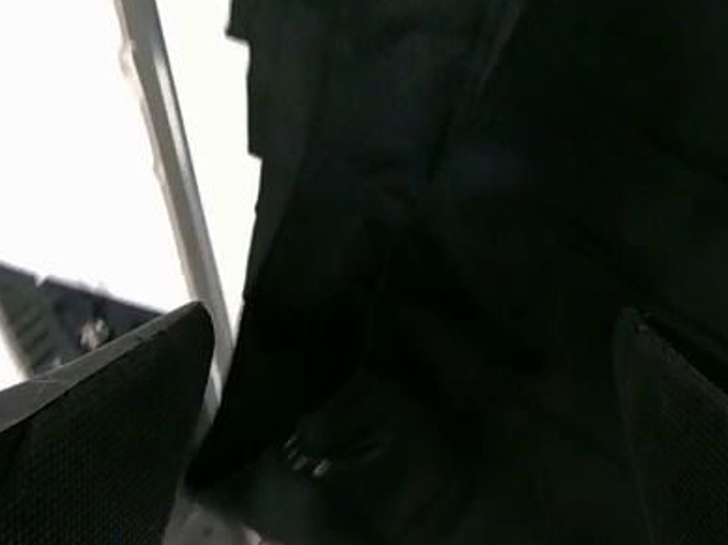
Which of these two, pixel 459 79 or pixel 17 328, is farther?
pixel 17 328

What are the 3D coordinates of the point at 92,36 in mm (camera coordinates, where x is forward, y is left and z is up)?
(230, 83, 73)

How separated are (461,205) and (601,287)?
42 millimetres

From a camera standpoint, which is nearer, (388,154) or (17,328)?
(388,154)

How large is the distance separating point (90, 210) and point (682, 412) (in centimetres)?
23.9

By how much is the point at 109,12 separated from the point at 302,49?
0.073 meters

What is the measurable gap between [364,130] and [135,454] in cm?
10.1

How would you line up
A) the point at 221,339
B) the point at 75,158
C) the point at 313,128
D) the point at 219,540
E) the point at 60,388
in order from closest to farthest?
1. the point at 60,388
2. the point at 313,128
3. the point at 75,158
4. the point at 221,339
5. the point at 219,540

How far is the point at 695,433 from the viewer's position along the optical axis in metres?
0.098

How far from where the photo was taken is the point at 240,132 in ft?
0.768

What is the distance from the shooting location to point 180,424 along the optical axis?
0.137 meters

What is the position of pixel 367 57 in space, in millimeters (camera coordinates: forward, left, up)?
(174, -1, 52)

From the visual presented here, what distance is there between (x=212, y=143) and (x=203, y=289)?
6.7 centimetres

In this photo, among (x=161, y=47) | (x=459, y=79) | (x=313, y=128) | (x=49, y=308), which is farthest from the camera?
(x=49, y=308)

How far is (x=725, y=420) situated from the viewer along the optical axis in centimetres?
8.7

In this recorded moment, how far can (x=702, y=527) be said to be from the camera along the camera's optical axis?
9.6 centimetres

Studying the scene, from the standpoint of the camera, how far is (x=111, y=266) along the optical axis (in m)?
0.301

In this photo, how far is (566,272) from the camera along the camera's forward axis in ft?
0.612

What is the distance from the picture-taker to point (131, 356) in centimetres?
11.6

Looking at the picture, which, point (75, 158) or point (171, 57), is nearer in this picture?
point (171, 57)

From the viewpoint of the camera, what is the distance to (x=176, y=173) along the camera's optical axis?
25.8 centimetres

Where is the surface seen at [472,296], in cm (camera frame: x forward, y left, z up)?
(19.9, -3.0, -0.6)

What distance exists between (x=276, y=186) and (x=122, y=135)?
6.9cm
